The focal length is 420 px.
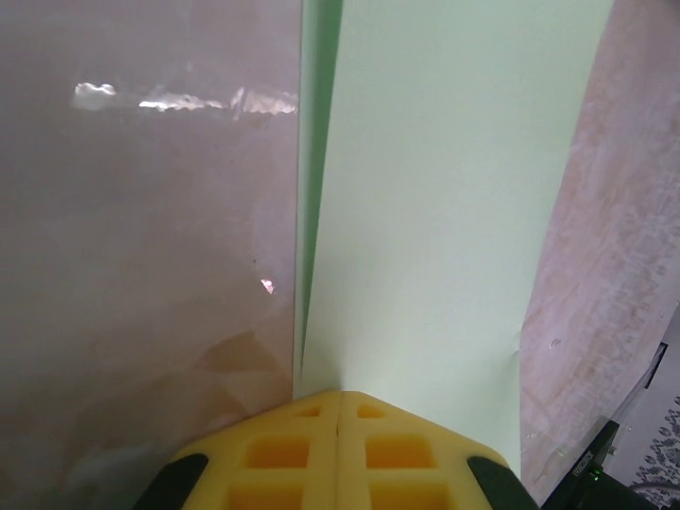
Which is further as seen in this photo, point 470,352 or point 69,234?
point 470,352

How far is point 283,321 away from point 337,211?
2.1cm

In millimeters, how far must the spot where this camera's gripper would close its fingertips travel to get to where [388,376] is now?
16

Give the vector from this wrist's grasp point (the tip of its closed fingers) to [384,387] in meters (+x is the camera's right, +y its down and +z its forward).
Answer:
(0.012, -0.003, 0.007)

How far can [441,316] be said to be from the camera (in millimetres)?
106

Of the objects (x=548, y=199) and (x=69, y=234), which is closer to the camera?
(x=69, y=234)

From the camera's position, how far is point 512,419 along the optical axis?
0.187m

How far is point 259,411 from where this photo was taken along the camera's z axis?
0.077 m

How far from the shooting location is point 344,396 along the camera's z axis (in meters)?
0.085

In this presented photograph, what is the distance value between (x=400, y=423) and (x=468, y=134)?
0.058 metres

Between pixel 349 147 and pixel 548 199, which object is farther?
pixel 548 199

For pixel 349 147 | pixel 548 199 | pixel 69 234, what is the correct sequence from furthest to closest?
1. pixel 548 199
2. pixel 349 147
3. pixel 69 234

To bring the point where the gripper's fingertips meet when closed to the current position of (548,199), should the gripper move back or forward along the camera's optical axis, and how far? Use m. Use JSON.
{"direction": "forward", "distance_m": 0.029}

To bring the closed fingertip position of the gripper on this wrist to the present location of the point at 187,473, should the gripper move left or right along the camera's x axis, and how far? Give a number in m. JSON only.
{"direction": "left", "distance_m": 0.022}

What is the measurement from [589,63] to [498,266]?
0.057 meters

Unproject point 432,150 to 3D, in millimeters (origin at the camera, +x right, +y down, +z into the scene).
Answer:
(19, -21, 80)

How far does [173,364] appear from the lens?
6.1cm

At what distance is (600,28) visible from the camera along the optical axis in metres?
0.105

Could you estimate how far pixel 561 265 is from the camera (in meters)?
0.152

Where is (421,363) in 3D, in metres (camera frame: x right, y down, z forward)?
(0.023, 0.028, 0.109)

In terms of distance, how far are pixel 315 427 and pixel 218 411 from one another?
0.055 ft

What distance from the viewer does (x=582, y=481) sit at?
399 mm

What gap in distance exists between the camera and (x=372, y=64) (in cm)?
6.3

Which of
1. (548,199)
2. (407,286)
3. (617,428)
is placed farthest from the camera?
(617,428)

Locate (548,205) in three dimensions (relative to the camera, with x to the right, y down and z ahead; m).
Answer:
(0.064, -0.016, 0.124)

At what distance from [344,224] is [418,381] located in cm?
5.9

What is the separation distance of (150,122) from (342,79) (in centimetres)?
2.8
